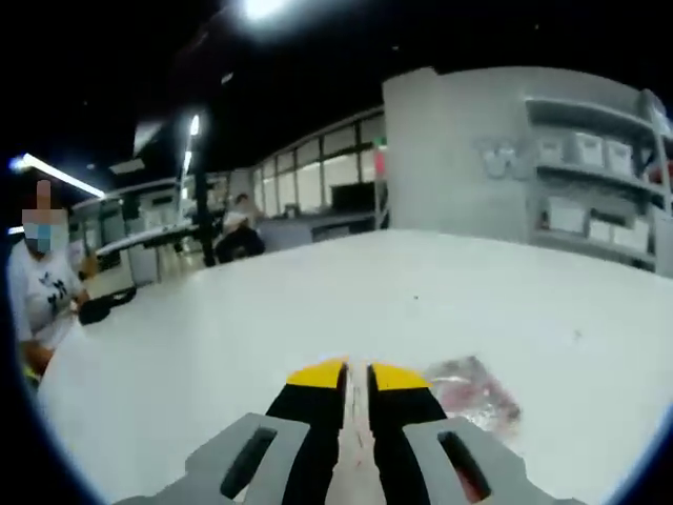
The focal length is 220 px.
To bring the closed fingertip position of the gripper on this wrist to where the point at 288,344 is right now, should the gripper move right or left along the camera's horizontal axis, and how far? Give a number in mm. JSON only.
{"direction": "left", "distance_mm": 76}

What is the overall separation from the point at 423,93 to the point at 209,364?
2.956m

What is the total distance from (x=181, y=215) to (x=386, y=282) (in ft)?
1.567

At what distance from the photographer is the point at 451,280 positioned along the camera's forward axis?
0.376 metres

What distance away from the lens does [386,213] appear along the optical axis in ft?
9.069

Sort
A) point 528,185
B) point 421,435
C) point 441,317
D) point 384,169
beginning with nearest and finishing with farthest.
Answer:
point 421,435 < point 441,317 < point 528,185 < point 384,169

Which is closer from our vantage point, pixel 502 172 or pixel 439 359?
pixel 439 359

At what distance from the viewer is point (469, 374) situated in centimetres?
13.7

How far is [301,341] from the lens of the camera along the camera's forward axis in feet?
0.736

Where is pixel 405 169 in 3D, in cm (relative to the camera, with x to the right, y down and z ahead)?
(66.7, -109.2, 245.6)

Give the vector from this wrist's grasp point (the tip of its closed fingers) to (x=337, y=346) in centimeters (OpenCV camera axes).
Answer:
(-2.4, 3.1, 8.7)

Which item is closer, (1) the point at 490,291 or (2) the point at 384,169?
(1) the point at 490,291

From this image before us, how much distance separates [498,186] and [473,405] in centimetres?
227.2

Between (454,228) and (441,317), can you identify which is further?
(454,228)

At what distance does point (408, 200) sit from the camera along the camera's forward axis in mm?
2517

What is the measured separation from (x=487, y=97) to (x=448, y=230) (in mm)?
1605

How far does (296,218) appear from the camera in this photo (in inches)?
94.75

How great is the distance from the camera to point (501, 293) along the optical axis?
30.1 cm

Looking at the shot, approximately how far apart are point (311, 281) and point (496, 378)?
0.339m

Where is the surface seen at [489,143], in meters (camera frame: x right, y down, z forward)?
(1.397, -1.175, 1.676)

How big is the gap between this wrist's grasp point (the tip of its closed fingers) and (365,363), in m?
0.071

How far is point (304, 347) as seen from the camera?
0.214 m

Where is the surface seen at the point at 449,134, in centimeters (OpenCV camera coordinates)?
(107.8, -137.2, 194.9)

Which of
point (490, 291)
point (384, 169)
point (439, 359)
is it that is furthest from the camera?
point (384, 169)

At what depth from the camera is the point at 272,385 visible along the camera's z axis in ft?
0.519

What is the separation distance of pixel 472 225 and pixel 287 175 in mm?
3917

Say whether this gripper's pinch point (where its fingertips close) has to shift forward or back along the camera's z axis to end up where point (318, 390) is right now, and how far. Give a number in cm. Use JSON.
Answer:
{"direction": "back", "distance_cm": 4.8}
